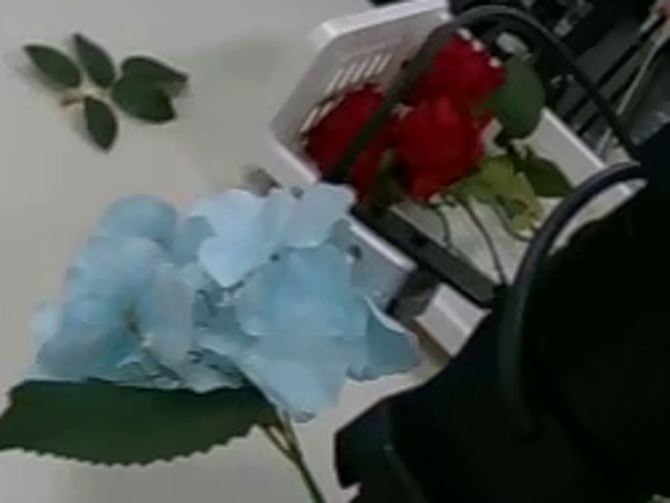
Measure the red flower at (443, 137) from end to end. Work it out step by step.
Real size ≈ 7.1 cm
Edge pixels: (396, 168), (474, 118)
Size in pixels = sqrt((474 - 396)^2 + (168 - 118)^2) = 93 px
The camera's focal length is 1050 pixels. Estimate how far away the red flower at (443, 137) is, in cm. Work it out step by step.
Depth = focal length * real size / size in pixels = 1050 * 7.1 / 93 = 80.2 cm
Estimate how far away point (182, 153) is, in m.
0.757
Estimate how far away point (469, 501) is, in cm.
32.0
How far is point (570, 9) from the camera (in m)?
1.273
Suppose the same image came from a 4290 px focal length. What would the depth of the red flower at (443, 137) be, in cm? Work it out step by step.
Depth = focal length * real size / size in pixels = 4290 * 7.1 / 93 = 327.5 cm
